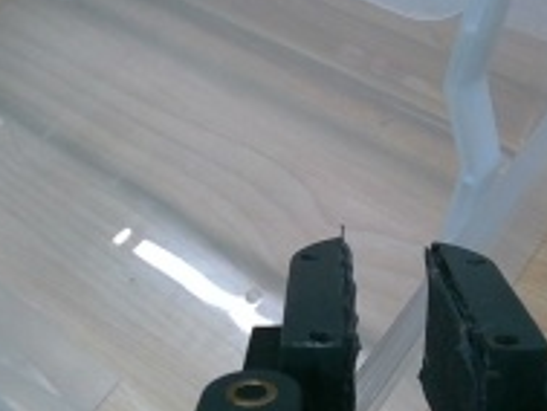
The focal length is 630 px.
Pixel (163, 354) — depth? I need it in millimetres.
approximately 225 millimeters
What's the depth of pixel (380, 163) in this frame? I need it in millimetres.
approximately 255 millimeters
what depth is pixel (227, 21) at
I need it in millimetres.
approximately 323 millimeters
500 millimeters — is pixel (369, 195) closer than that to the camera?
yes
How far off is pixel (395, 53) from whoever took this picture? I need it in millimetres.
approximately 289 millimeters
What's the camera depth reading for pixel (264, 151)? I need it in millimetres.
approximately 270 millimeters
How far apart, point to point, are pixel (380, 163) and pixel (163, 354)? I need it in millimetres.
approximately 112 millimeters
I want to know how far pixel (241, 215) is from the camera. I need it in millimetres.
approximately 253 millimeters
